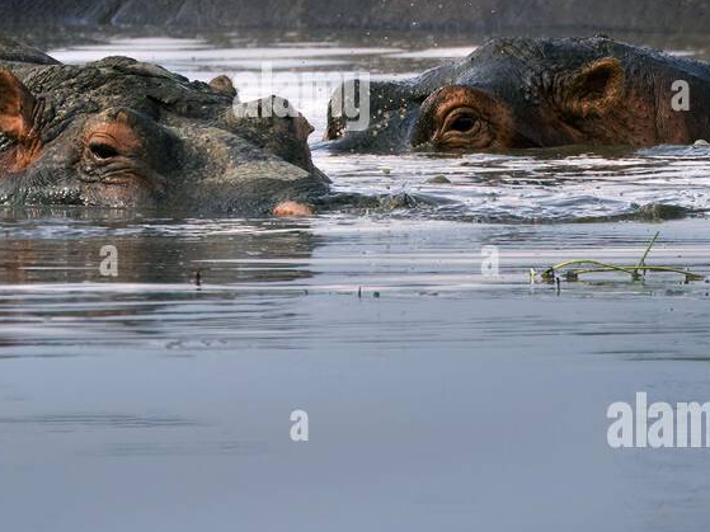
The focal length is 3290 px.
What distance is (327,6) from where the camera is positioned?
17635 millimetres

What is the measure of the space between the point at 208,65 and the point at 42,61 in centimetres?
434

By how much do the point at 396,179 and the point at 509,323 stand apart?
3.26 meters

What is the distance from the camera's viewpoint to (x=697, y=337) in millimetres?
7825

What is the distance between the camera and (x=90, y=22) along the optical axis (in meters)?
18.2

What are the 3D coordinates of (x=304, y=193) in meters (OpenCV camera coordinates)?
(-0.15, -0.22, 9.79)

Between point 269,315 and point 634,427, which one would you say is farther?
point 269,315

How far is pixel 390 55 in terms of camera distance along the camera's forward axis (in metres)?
15.8

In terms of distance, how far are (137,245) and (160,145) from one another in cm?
71

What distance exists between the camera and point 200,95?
10.4 meters

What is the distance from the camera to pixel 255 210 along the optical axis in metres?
9.68

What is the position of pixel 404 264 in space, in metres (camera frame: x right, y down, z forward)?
(0.14, 0.00, 9.04)

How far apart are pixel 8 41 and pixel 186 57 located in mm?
4339

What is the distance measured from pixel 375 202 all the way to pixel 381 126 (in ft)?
8.04

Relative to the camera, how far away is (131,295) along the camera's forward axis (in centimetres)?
857

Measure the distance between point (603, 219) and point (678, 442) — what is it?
11.5 ft

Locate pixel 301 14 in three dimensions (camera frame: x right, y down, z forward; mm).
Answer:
(-286, -1349, 17619)

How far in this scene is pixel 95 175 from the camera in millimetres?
10055

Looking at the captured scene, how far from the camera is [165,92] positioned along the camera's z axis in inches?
409
